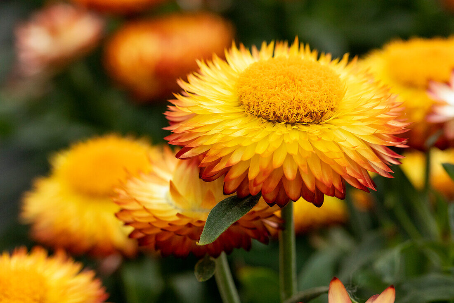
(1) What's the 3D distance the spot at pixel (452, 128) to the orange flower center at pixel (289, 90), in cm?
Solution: Straight-line distance, the spot at pixel (452, 128) to the orange flower center at pixel (289, 90): 6.5 cm.
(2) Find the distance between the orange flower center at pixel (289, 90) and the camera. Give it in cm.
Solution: The orange flower center at pixel (289, 90) lies at roughly 16.9 cm from the camera.
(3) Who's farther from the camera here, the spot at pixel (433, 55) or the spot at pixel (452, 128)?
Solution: In this photo, of the spot at pixel (433, 55) and the spot at pixel (452, 128), the more distant one is the spot at pixel (433, 55).
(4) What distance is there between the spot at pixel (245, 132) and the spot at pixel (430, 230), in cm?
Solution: Straight-line distance, the spot at pixel (245, 132) to the spot at pixel (430, 230): 10.6 cm.
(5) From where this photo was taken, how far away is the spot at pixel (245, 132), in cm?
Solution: From where the picture was taken, the spot at pixel (245, 132) is about 16.1 cm away.
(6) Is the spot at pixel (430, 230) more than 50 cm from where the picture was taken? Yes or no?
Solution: No.
